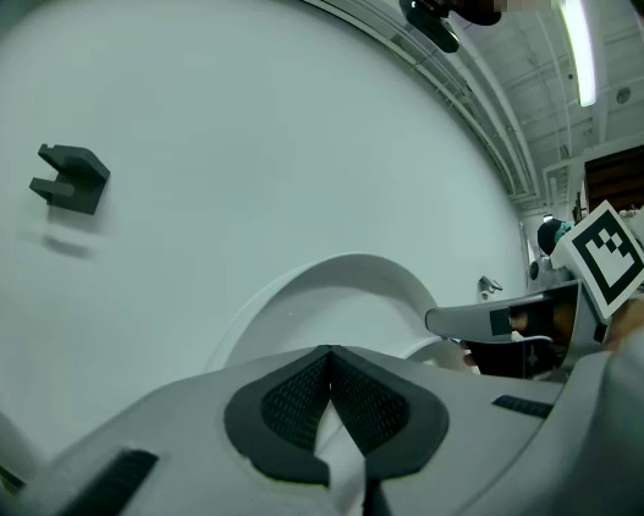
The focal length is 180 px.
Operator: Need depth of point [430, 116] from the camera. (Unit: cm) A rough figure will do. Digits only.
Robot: 92
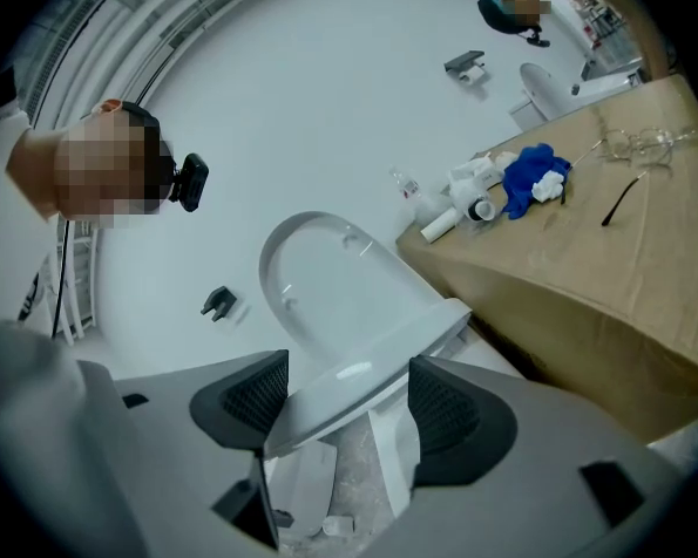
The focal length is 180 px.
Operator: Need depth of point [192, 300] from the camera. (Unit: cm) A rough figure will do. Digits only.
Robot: 83
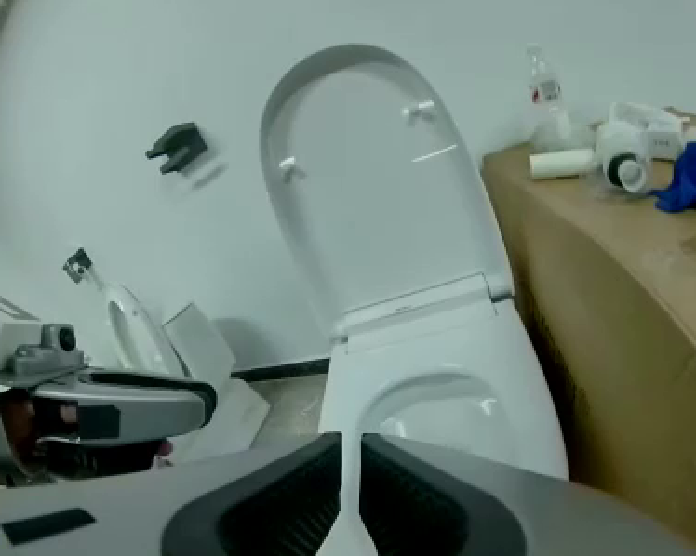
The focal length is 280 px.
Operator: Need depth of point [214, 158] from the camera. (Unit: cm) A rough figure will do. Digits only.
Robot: 83
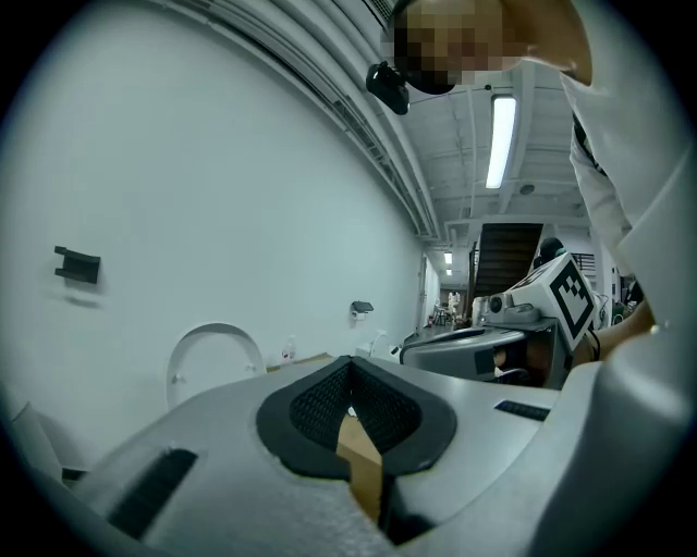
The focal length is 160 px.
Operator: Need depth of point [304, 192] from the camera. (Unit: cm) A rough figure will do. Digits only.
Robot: 101
